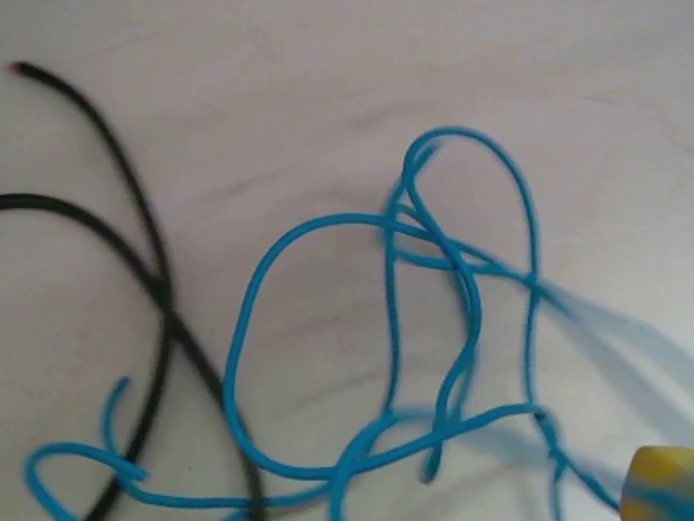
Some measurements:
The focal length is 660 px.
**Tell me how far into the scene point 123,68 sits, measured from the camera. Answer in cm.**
14.4 centimetres

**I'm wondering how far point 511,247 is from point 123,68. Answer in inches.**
3.9 inches

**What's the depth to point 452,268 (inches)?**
6.0 inches

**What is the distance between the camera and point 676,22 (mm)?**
179 millimetres

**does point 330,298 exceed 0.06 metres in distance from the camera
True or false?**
true

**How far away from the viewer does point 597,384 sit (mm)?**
156 millimetres

